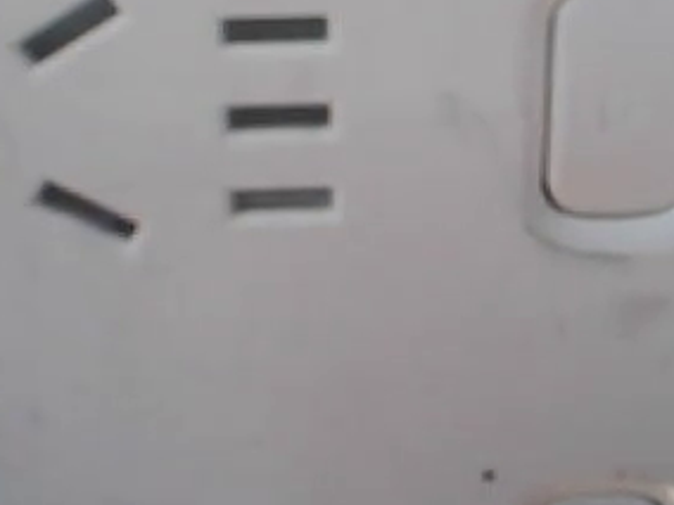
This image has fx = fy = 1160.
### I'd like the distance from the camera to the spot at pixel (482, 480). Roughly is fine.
It's about 8cm away.

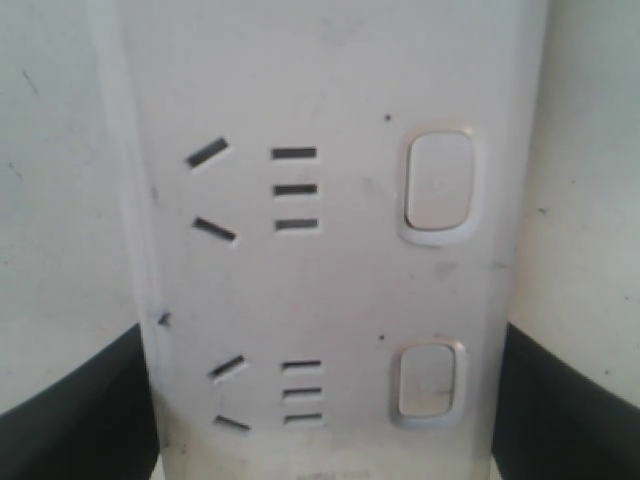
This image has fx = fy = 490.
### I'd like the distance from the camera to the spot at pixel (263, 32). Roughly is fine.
It's about 6cm away.

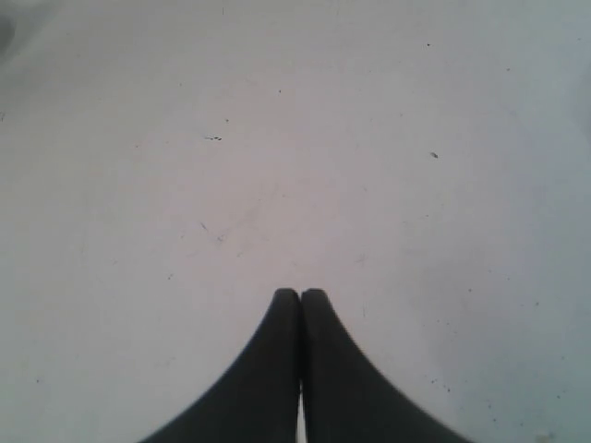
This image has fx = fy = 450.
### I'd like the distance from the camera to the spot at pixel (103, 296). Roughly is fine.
It's about 28cm away.

